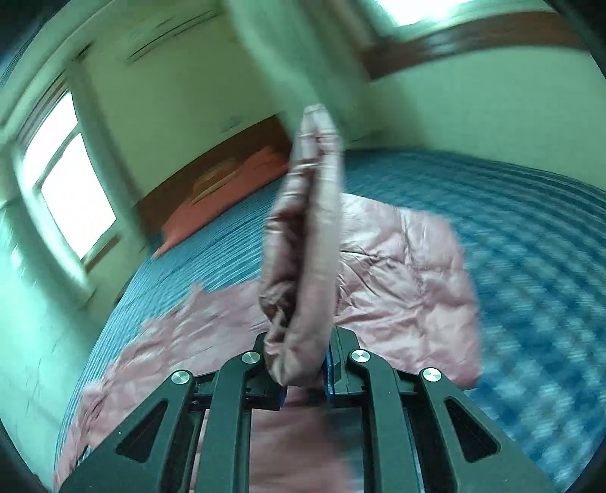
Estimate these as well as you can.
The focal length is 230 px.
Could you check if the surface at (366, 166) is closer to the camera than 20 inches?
No
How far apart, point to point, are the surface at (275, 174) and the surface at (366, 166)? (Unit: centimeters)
82.4 centimeters
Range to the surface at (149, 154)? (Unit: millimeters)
1505 millimeters
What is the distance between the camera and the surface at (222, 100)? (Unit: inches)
60.6 inches
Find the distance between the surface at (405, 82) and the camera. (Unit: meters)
0.527 meters
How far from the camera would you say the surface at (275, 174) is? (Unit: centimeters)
145.7 centimeters
